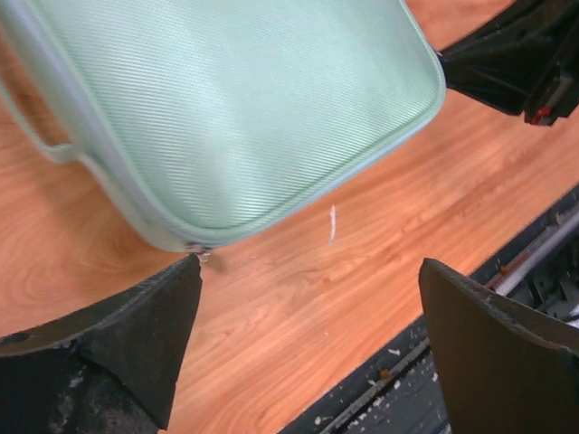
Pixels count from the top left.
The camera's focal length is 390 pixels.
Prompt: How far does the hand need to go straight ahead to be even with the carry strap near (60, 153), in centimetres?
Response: Around 9.7 centimetres.

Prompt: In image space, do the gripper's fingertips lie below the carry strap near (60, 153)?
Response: Yes.

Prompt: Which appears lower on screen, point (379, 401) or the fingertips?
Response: Point (379, 401).

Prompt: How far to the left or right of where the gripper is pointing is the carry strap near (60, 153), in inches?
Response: Left by 5.9 inches.

